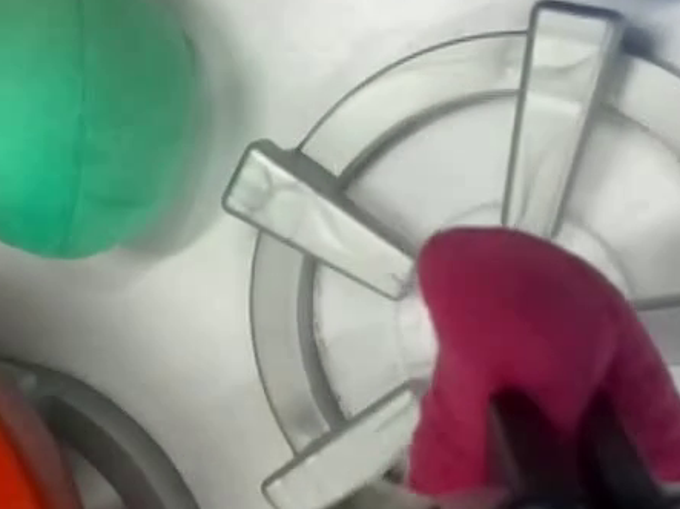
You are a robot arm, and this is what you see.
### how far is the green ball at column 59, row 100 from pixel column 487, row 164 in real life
93 mm.

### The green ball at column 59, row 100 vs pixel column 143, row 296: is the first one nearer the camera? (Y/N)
Y.

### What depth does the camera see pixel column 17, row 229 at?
254 mm.

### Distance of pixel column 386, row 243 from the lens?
248 mm.

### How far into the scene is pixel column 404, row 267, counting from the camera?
247 mm.

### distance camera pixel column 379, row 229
251 mm.

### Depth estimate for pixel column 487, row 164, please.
255 mm.

